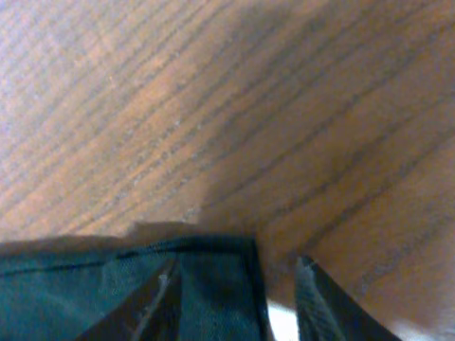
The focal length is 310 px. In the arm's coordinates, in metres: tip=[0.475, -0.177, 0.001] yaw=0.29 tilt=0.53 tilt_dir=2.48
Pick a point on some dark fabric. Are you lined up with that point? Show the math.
Dark fabric: pixel (28, 297)
Going straight down, the gripper lands at: (244, 274)
Offset right in the picture ≈ -0.097 m
Offset up in the picture ≈ -0.021 m
Picture right, in the arm's axes = (cos(yaw), sin(yaw)) = (cos(0.29), sin(0.29)) = (0.958, 0.286)
Picture up, in the arm's axes = (-sin(yaw), cos(yaw)) = (-0.286, 0.958)
Move = offset right × picture right + offset up × picture up = -0.097 × (0.958, 0.286) + (-0.021) × (-0.286, 0.958) = (-0.087, -0.048) m
Goal = tip + move = (0.475, -0.177) + (-0.087, -0.048) = (0.388, -0.225) m
Distance to move = √((-0.087)² + (-0.048)²) = 0.099 m
Lined up (within 0.02 m)? 0.099 ≥ 0.02, so no
